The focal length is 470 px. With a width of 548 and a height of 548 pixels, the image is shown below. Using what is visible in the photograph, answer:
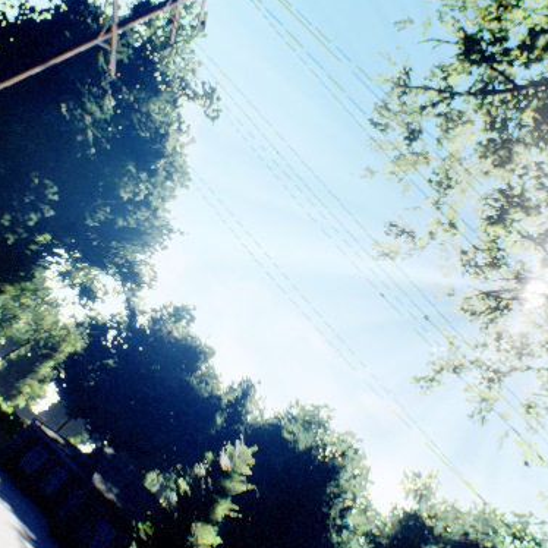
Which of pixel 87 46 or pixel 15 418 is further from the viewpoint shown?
pixel 15 418

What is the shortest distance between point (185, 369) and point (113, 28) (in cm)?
5008

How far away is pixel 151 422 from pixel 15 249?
25.8 meters

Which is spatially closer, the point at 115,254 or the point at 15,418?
the point at 115,254

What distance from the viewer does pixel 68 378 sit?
179ft

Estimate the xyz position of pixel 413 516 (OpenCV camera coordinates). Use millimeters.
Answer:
(18130, 31484, 63527)

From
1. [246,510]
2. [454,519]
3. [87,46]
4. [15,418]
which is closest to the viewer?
[87,46]

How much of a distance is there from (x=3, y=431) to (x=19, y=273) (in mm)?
26282

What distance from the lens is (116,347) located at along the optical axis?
5661 centimetres

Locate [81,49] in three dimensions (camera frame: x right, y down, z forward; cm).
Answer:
(-349, -407, 815)

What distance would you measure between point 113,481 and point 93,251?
2383cm

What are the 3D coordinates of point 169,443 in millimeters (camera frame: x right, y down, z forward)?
(-12383, 19675, 55364)

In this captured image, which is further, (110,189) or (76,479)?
(110,189)

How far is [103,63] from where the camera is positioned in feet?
102

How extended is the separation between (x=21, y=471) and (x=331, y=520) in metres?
25.0

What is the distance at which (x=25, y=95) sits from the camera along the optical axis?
3126cm

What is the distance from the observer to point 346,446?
43651 mm

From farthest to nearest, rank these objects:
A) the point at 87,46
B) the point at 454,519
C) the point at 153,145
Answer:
the point at 454,519 > the point at 153,145 > the point at 87,46

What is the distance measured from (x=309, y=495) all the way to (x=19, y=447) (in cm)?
2314

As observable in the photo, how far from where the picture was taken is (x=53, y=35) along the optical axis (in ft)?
98.4

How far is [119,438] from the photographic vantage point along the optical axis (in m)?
56.7

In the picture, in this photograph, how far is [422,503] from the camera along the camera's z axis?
70.2 m

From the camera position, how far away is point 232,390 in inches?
2131
